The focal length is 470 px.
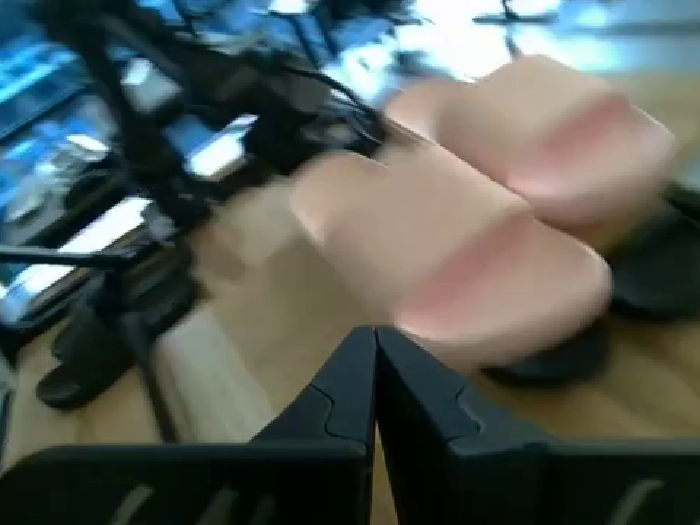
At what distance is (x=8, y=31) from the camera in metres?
2.862

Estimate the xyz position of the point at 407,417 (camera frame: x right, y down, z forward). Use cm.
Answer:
(0.9, 2.5, 7.5)

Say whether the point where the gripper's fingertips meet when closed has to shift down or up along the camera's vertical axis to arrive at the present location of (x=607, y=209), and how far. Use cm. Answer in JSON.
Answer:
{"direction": "up", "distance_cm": 4.6}

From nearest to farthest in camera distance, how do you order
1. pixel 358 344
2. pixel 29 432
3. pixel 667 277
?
pixel 358 344
pixel 667 277
pixel 29 432

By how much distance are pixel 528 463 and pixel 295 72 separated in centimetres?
50.5

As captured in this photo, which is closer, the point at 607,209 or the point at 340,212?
the point at 607,209

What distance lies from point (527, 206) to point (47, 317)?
2.739ft

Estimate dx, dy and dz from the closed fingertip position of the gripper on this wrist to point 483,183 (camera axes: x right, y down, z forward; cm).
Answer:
(6.6, -6.2, 15.0)

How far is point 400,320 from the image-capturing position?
25.0 cm

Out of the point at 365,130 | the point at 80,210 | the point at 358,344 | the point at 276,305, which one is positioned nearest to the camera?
the point at 358,344

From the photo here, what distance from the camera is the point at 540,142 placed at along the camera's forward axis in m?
0.273

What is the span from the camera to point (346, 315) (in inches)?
11.72

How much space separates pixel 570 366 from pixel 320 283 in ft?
0.679

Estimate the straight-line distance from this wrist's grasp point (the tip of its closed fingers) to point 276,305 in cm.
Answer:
23.2

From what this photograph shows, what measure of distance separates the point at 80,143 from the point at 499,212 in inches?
56.18

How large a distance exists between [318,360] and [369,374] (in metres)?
0.209

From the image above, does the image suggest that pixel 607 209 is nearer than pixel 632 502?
No

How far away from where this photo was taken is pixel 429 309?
251mm

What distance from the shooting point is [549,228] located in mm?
262

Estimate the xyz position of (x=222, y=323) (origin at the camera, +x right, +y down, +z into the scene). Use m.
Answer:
(-0.095, 0.045, 0.346)

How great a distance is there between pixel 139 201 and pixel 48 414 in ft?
1.886

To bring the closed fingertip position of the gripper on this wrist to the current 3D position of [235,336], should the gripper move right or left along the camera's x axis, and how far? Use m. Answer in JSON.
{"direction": "left", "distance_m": 0.087}

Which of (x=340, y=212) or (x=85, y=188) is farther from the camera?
(x=85, y=188)

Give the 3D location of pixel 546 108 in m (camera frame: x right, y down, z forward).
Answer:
(0.114, -0.090, 0.279)

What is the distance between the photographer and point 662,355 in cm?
35.1

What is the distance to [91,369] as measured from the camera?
589 mm

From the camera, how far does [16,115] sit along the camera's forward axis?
2993mm
